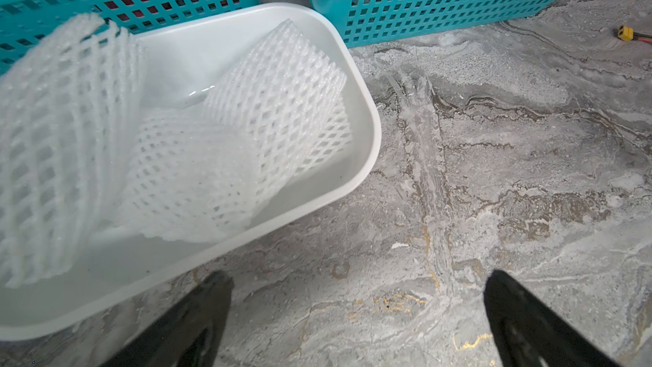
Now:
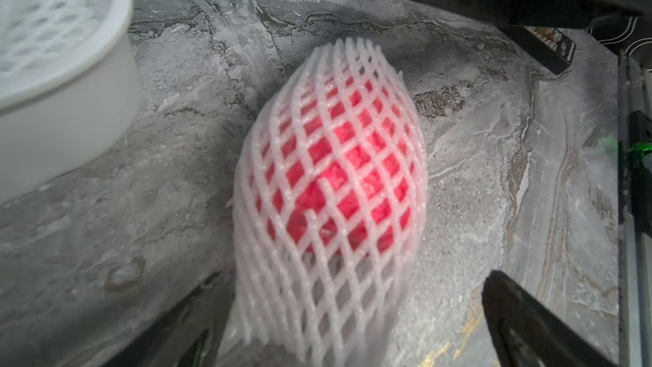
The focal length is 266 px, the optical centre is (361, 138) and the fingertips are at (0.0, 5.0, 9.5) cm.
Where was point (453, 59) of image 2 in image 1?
[612, 160]
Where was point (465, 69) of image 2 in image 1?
[624, 175]
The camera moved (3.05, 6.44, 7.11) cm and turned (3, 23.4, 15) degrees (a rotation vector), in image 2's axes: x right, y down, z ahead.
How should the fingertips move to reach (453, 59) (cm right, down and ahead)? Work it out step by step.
Same point in image 1: (612, 160)
Lens distortion: small, but non-square pixels can throw off triangulation
Estimated depth ≈ 28.2 cm
Right of the camera ≈ 9.9 cm
Down from the camera ≈ -7.8 cm
Offset = (right, down, depth) - fingertips = (9.9, -7.8, 28.2) - (0.0, 5.0, 9.5) = (9.9, -12.8, 18.7) cm
If I closed now, would that point be between the fingertips? no
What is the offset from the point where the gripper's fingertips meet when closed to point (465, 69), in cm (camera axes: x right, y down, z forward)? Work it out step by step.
Same point in image 1: (624, 175)
Lens distortion: small, but non-square pixels can throw off triangulation
Estimated depth ≈ 28.0 cm
Right of the camera ≈ 11.0 cm
Down from the camera ≈ -6.8 cm
Offset = (right, down, depth) - fingertips = (11.0, -6.8, 28.0) - (0.0, 5.0, 9.5) = (11.0, -11.8, 18.5) cm
If I closed now, would that point be between the fingertips? no
